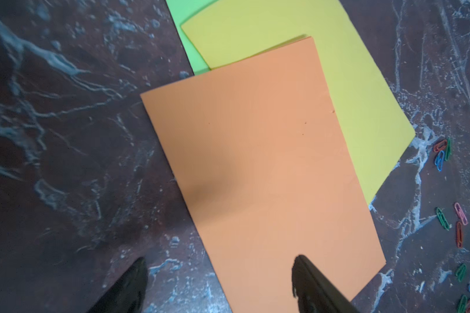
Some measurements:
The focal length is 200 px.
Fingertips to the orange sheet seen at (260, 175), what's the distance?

7.2 centimeters

